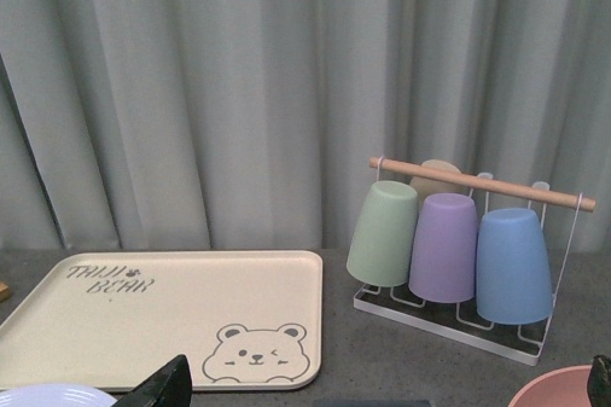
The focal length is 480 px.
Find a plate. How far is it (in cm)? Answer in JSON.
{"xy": [108, 317], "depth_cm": 61.4}
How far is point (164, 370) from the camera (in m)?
0.092
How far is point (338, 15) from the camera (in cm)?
61.5
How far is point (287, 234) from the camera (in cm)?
75.4
